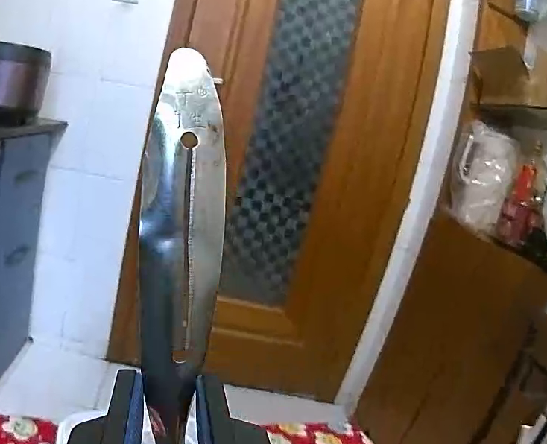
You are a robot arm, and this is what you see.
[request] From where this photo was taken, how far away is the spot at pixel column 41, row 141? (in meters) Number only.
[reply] 1.201
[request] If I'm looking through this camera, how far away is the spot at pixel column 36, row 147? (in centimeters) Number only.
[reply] 117.8
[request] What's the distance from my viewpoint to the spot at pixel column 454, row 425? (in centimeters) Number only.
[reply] 101.2
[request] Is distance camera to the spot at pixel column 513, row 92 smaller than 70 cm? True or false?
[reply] false
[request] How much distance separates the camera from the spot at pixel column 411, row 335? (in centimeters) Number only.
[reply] 135.4
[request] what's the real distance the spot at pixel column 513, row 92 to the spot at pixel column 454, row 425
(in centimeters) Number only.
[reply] 88.8
